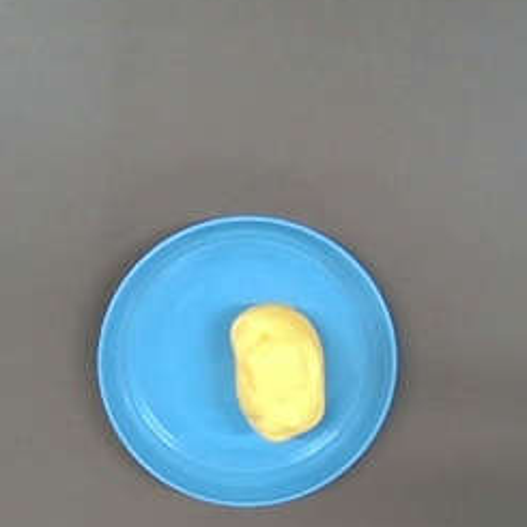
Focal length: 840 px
Determine whether the plate at (164, 358) is narrower than 41 centimetres.
1: No
2: Yes
-> 2
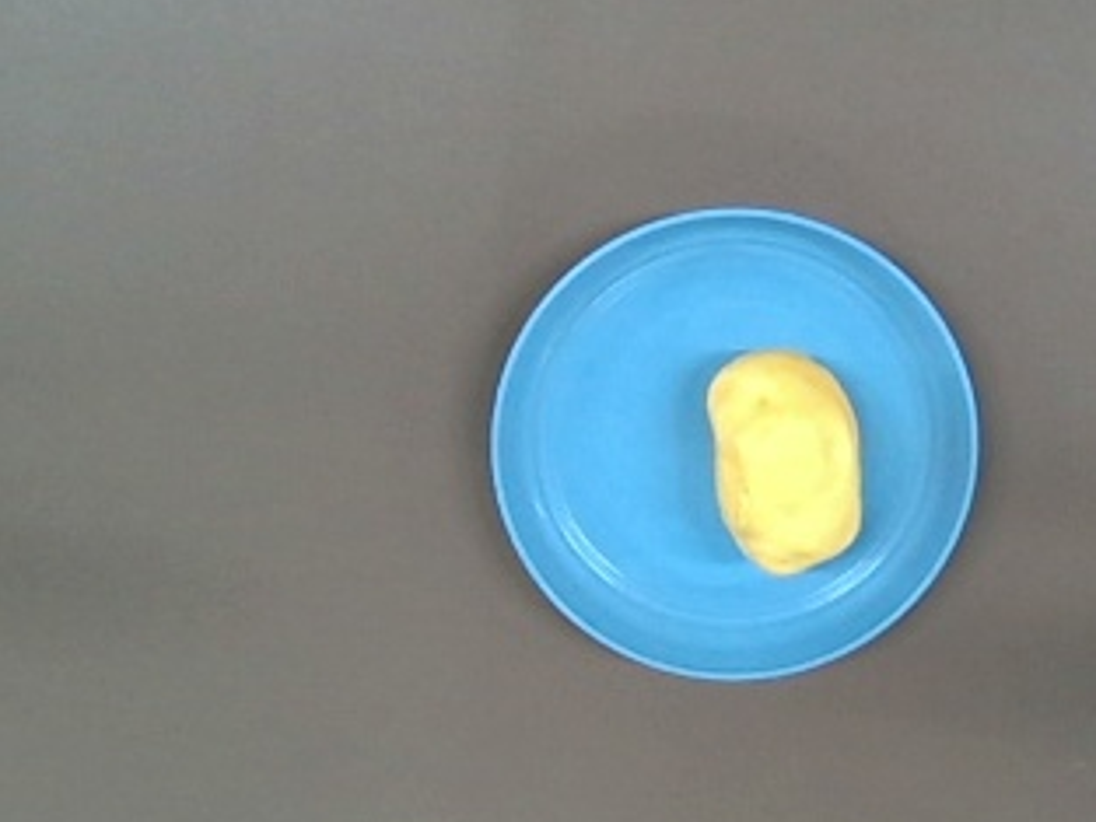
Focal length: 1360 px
Determine whether the potato at (786, 435) is narrower than 2.4 centimetres.
1: Yes
2: No
-> 2
